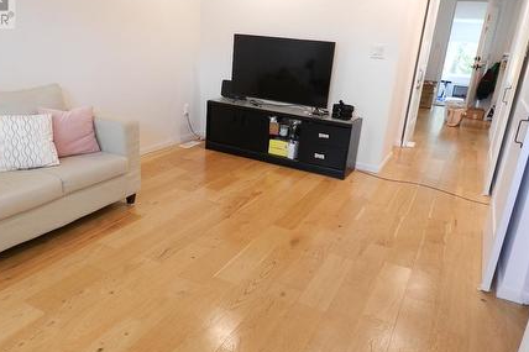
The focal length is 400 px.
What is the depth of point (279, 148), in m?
4.25
